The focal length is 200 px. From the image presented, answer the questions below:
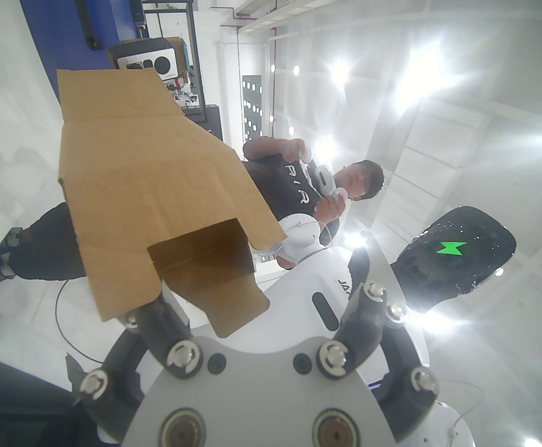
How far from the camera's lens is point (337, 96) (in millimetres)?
5250

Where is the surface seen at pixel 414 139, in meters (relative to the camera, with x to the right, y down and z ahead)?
(3.163, -1.758, 4.092)

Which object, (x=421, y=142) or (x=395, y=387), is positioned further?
(x=421, y=142)

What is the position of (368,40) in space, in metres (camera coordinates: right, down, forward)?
(2.299, -4.009, 4.135)

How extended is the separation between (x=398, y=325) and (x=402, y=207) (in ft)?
18.594

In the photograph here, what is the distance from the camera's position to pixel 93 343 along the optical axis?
126.5 centimetres

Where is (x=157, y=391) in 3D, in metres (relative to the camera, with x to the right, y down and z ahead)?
(-0.027, 0.044, 0.050)

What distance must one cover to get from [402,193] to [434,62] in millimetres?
2581

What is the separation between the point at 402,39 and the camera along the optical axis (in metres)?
3.570

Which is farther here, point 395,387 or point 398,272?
point 398,272

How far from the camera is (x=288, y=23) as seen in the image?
18.910 feet

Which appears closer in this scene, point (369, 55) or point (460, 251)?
point (460, 251)

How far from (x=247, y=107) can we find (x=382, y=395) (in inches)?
322.71

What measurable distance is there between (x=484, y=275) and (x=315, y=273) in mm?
341

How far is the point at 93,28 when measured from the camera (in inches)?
14.64

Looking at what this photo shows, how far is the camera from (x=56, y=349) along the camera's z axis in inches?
24.23

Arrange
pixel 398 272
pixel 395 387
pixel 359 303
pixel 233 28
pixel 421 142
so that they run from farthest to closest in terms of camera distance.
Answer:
pixel 233 28 > pixel 421 142 > pixel 398 272 > pixel 359 303 > pixel 395 387

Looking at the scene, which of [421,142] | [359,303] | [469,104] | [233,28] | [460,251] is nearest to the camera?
[359,303]

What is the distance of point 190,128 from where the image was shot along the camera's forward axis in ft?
0.452

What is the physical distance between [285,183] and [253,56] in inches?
309.87

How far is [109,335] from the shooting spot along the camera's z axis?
57.27 inches

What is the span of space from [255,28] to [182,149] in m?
8.392

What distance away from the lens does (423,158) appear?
4.056 metres
